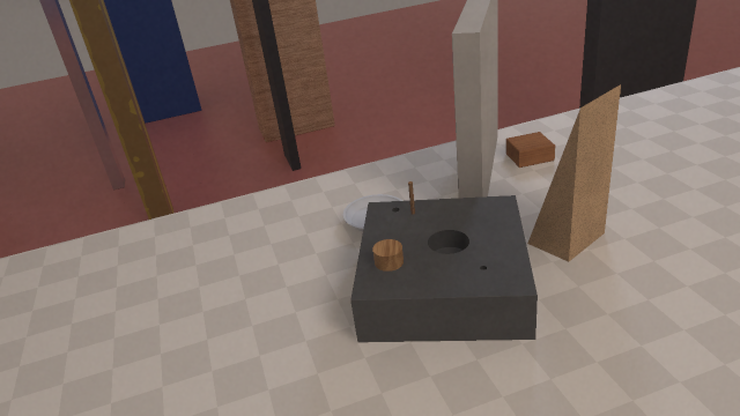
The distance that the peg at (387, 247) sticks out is 0.015 m.
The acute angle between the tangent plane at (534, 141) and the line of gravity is 90 deg.
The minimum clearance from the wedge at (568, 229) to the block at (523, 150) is 0.115 m.
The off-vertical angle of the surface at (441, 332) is 0 deg.
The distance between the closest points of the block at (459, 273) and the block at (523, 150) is 0.140 m.
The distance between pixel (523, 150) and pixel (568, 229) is 0.189 m.
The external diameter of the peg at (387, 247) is 0.025 m.
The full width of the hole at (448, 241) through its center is 0.037 m.
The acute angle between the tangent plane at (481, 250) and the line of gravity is 90 deg.
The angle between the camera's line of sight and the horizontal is 31 deg.
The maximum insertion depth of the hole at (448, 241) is 0.019 m.
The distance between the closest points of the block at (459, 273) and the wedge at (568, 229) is 0.010 m.
